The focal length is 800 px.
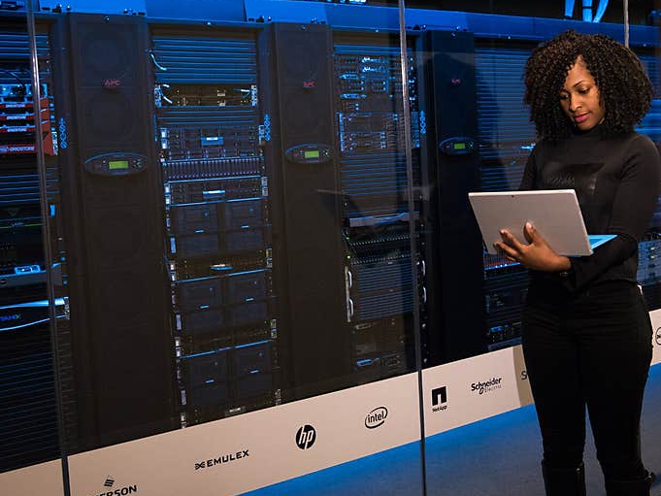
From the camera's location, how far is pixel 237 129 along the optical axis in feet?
8.31

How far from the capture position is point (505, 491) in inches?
107

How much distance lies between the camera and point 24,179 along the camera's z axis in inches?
85.3

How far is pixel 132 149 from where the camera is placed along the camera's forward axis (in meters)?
2.31

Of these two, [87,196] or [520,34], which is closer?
[87,196]

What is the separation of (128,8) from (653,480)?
94.1 inches

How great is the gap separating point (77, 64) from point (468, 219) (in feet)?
5.40

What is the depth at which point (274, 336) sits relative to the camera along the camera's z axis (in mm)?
2632

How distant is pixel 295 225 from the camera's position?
2.63 metres

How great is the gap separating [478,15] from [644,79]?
130 cm

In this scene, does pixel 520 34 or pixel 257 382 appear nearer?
pixel 257 382

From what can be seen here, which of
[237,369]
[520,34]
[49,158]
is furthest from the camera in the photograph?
[520,34]

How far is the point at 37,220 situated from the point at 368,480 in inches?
54.0

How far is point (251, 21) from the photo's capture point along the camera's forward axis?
8.32ft

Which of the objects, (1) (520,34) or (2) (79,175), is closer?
(2) (79,175)

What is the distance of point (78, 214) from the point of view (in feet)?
7.32

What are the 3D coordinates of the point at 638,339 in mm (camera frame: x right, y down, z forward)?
(731, 217, 1880)

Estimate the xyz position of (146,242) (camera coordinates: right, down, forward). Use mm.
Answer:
(-538, -17, 2336)

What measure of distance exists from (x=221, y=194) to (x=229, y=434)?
0.77 m

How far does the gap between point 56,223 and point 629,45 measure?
276 centimetres

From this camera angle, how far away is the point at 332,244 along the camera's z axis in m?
2.72

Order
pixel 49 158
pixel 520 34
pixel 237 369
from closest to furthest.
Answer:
pixel 49 158, pixel 237 369, pixel 520 34

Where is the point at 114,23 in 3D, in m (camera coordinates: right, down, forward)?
(-0.61, -0.63, 2.26)
